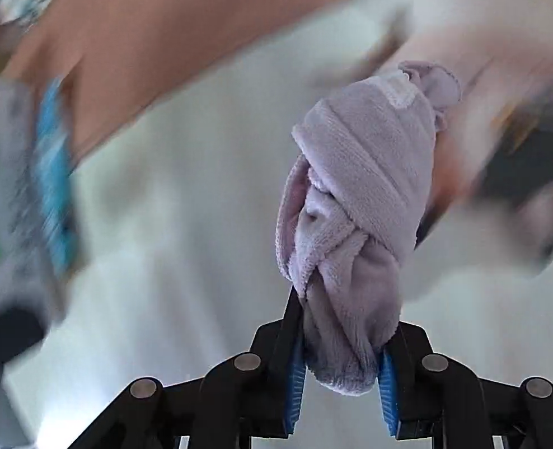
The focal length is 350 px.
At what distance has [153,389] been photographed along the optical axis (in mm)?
71

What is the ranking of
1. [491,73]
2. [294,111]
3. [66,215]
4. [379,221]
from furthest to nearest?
[66,215], [294,111], [491,73], [379,221]

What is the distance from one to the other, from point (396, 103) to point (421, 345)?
6.8 centimetres

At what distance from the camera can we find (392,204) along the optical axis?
0.086 meters

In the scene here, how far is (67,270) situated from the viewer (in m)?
0.275

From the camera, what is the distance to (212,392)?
6.9 cm

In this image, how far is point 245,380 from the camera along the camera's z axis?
73mm

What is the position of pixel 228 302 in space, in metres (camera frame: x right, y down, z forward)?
(-0.030, 0.046, 0.203)

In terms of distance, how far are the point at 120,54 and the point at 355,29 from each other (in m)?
0.183

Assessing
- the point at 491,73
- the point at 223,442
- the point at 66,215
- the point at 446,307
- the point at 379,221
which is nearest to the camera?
the point at 223,442

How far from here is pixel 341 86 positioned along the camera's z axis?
0.163 m

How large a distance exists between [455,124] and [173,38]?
0.188 metres

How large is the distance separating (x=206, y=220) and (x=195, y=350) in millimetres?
89

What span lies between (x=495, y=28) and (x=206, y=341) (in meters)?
0.246

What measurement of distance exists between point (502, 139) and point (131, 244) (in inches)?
9.36

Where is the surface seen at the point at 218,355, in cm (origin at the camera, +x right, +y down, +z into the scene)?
(-4.0, 8.4, 21.1)

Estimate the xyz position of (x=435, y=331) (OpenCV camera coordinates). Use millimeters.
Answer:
(78, 55, 155)

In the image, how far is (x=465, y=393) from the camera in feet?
0.194

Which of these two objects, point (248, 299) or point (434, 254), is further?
point (248, 299)

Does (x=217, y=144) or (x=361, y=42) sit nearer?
(x=361, y=42)

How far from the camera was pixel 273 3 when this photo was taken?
17.4cm

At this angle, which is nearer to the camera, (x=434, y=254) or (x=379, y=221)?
(x=379, y=221)

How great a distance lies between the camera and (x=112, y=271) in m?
0.246
